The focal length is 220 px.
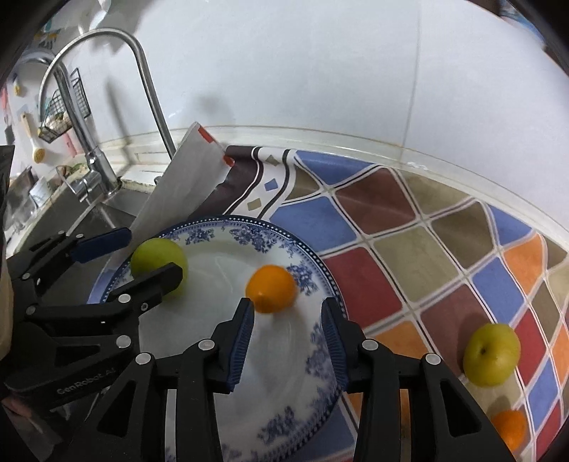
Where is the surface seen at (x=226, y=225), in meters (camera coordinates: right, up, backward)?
(-0.058, 0.018, -0.201)

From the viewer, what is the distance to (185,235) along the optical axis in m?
0.20

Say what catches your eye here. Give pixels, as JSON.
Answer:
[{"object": "plate", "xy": [320, 341]}]

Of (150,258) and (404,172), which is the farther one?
(404,172)

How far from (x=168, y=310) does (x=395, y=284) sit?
0.621ft

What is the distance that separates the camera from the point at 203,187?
0.23 metres

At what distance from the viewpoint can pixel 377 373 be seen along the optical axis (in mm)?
57

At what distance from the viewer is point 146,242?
0.490 feet

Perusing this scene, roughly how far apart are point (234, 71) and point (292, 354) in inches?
11.12

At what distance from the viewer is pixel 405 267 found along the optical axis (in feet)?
0.56

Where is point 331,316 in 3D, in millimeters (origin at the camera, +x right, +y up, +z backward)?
(20, -32, -94)

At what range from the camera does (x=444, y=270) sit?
0.539 feet

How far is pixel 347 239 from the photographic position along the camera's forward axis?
19.5 centimetres

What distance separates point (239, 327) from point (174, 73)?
1.068ft

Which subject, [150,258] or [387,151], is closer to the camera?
[150,258]

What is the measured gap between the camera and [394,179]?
191mm

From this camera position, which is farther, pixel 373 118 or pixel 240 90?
pixel 240 90

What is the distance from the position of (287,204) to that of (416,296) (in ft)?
0.51
